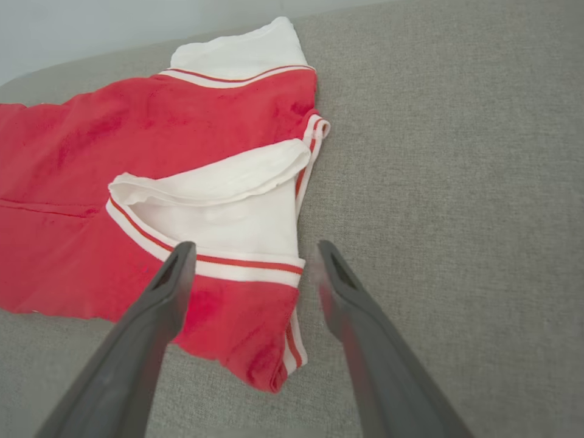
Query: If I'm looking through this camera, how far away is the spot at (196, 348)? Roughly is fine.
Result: About 16 centimetres from the camera.
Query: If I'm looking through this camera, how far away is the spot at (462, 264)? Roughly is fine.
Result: About 16 centimetres from the camera.
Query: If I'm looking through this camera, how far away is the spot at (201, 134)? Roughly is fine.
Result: About 24 centimetres from the camera.
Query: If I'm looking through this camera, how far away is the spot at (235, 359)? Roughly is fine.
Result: About 14 centimetres from the camera.
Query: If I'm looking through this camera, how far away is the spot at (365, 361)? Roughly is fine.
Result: About 7 centimetres from the camera.
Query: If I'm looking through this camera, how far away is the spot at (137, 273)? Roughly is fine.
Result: About 18 centimetres from the camera.
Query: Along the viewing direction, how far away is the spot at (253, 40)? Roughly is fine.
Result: Depth: 29 centimetres.
